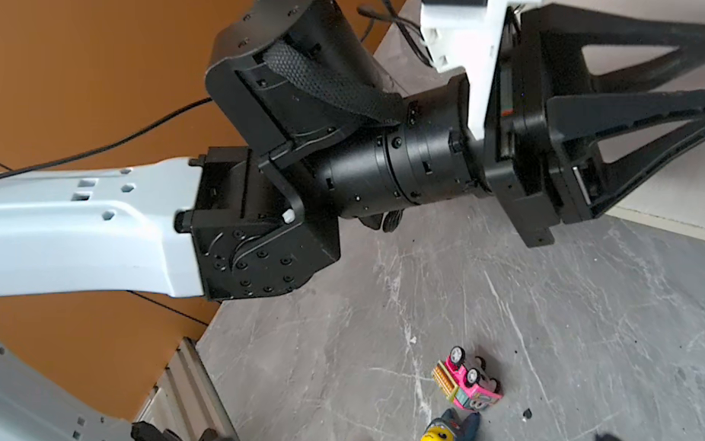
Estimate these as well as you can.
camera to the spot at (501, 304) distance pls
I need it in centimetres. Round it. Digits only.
43
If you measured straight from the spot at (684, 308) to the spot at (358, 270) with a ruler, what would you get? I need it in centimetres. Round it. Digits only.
35
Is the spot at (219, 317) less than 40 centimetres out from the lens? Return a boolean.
False
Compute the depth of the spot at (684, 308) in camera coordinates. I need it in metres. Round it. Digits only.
0.32
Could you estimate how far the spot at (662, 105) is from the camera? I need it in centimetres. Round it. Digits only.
19
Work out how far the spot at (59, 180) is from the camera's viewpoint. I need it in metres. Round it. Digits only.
0.29
